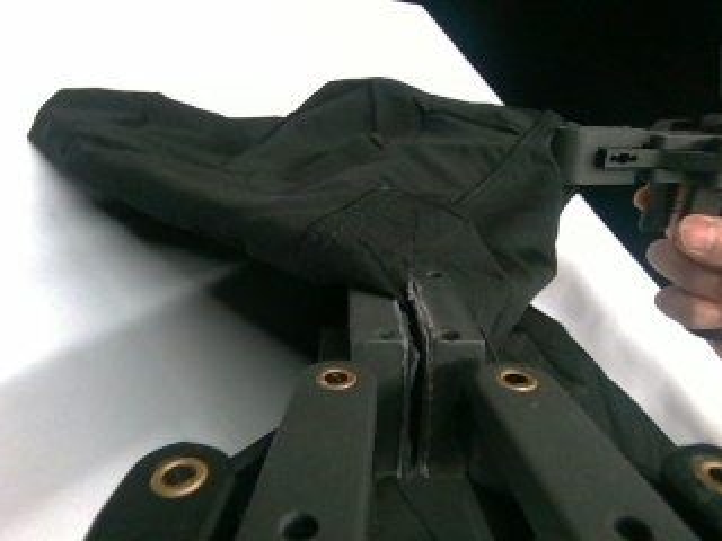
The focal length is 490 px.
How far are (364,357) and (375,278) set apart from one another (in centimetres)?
2.6

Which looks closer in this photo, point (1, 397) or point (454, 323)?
point (454, 323)

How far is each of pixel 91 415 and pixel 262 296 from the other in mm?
70

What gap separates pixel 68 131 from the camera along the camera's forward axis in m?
0.153

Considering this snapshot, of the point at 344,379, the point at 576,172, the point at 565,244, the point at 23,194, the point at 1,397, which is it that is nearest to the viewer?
the point at 344,379

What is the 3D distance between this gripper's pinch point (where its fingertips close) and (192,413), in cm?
7.1

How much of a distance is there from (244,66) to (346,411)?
8.88 inches

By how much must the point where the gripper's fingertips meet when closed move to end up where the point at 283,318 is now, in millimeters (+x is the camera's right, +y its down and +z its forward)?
(-36, 10, 67)

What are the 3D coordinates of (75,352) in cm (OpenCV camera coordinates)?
(-7.7, 2.2, 13.0)

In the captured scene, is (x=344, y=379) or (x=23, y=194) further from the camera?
(x=23, y=194)

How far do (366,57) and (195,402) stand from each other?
0.273 meters

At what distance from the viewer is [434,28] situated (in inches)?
18.02

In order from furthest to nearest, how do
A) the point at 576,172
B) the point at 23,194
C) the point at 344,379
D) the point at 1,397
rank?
the point at 576,172
the point at 23,194
the point at 1,397
the point at 344,379

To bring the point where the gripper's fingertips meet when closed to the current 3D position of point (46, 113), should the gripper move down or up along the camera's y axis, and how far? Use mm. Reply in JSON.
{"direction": "up", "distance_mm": 59}

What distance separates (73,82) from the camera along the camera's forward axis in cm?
17.7

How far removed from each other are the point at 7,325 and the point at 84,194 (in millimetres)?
51

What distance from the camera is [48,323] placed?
13.0 cm

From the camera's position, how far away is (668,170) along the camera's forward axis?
216 millimetres

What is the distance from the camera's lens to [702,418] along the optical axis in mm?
342

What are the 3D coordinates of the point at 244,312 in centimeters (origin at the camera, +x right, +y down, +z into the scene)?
(-4.1, 1.5, 17.1)

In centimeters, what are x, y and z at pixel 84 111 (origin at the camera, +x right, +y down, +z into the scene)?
(-9.7, -5.6, 16.9)

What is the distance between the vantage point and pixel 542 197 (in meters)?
0.205

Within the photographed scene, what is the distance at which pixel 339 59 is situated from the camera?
1.023 feet

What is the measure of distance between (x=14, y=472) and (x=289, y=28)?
0.273 meters

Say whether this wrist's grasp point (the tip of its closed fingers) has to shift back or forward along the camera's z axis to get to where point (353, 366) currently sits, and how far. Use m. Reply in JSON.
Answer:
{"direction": "back", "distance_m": 0.038}

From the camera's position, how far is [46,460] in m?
0.114
